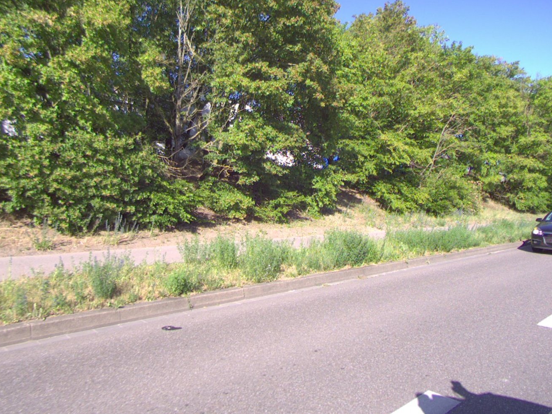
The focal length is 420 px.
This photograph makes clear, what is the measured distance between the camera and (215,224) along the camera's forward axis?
1242 cm

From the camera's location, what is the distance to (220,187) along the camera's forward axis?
13.9 meters

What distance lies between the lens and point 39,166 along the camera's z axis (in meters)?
8.36

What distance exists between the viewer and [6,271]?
6.17m

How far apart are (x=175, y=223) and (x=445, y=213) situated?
15.8m

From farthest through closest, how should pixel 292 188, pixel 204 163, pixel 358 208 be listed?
pixel 358 208 → pixel 292 188 → pixel 204 163

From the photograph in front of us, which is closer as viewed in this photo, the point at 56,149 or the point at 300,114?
the point at 56,149

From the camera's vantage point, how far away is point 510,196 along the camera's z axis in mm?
34995

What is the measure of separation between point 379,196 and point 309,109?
748 centimetres

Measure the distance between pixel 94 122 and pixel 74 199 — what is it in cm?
182

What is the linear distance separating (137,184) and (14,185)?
3503 millimetres

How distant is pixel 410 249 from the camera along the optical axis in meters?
10.8

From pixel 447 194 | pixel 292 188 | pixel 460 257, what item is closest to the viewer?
pixel 460 257

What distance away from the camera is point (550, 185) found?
119 feet

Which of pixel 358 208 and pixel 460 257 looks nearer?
pixel 460 257

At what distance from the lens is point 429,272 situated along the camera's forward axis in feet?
30.4

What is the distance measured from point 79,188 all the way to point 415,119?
19.0m

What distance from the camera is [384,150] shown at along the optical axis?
21.7 metres

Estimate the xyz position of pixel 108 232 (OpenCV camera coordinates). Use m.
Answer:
(-3.97, 0.58, 9.57)

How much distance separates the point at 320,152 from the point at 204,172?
5.14 metres

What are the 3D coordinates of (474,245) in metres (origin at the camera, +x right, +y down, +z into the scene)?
(5.90, 1.09, 13.16)

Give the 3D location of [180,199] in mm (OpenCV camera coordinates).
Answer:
(-2508, -177, 10784)

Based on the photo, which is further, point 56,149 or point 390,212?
point 390,212
